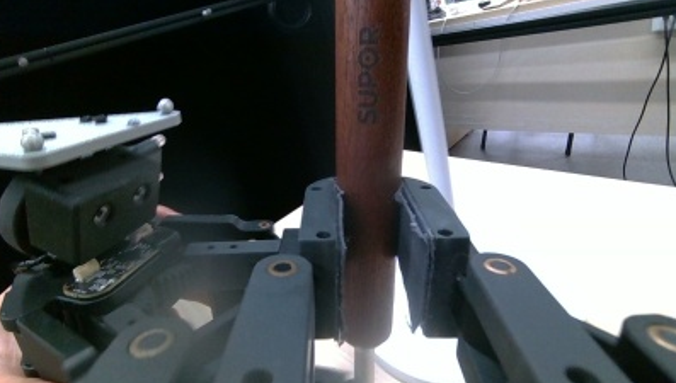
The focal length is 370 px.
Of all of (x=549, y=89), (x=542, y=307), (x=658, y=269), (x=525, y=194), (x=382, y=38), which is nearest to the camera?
(x=542, y=307)

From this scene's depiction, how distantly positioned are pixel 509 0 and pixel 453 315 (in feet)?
4.560

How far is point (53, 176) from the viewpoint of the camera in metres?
0.127

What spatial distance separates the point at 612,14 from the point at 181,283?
1105 mm

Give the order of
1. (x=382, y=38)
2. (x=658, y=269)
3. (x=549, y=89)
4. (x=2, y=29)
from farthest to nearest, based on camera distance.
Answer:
(x=549, y=89), (x=2, y=29), (x=658, y=269), (x=382, y=38)

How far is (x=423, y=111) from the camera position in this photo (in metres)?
0.248

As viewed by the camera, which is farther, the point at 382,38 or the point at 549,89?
the point at 549,89

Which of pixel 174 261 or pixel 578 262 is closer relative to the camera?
pixel 174 261

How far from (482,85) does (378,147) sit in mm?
1658

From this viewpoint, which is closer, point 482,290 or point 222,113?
point 482,290

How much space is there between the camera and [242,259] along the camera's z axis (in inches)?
6.19

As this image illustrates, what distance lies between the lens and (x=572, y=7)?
0.926 metres

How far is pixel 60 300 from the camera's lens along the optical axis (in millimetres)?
125

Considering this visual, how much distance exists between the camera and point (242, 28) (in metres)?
0.867

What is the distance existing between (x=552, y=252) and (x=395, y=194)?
35.9cm

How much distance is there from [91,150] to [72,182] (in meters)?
0.013

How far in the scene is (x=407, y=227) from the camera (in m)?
0.086

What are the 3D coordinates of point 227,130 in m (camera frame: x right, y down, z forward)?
(-0.262, -0.145, 0.871)

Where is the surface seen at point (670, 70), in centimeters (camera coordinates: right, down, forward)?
(99.5, -36.3, 110.7)

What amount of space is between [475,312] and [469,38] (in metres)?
1.368

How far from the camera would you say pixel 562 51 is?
129.4 centimetres

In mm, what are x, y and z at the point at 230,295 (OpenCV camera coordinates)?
(-47, 46, 164)

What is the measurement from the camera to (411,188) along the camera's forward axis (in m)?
0.095
